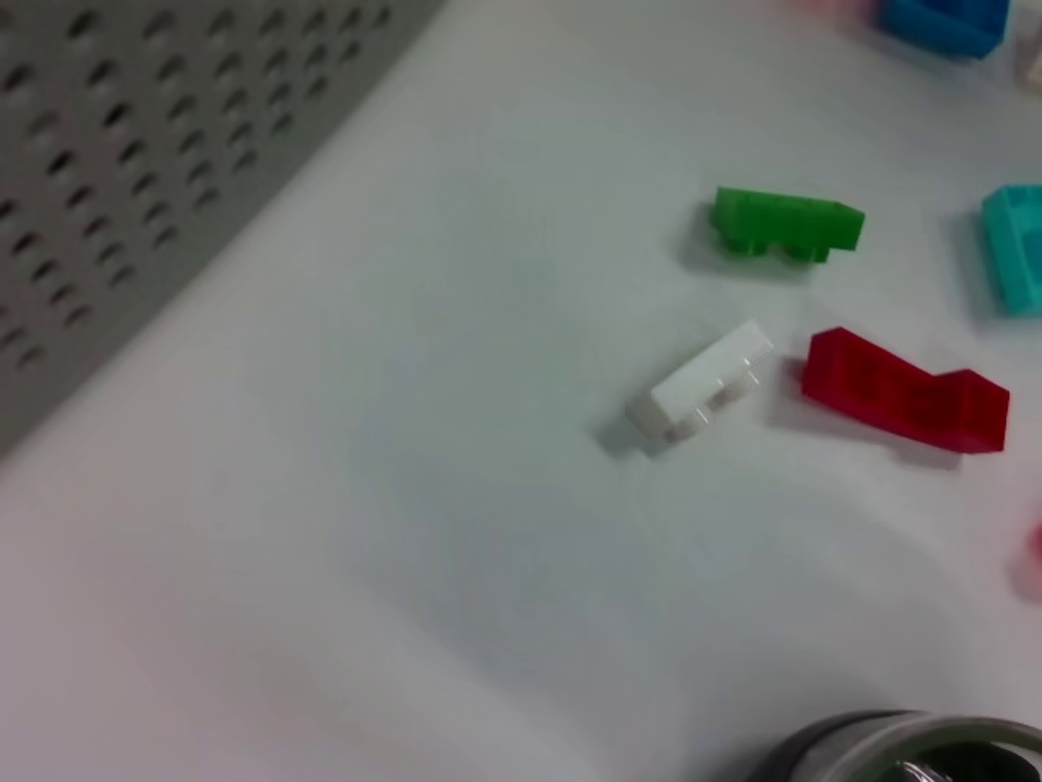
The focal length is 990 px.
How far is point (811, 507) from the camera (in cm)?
23.1
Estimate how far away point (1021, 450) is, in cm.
24.5
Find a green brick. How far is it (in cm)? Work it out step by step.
Position in the image: (754, 220)
Edges: (714, 218), (859, 237)
Apparent span = √((859 - 714)² + (237 - 218)²) = 146 px
Real span ≈ 3.4 cm
Distance from the camera = focal length · real span / apparent span = 990 · 3.4 / 146 = 23.1 cm
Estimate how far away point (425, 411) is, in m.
0.220
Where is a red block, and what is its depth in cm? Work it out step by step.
Position in the image: (953, 411)
Edges: (808, 360), (1004, 426)
Apparent span = √((1004 - 808)² + (426 - 360)²) = 207 px
Real span ≈ 4.9 cm
Distance from the camera = focal length · real span / apparent span = 990 · 4.9 / 207 = 23.4 cm
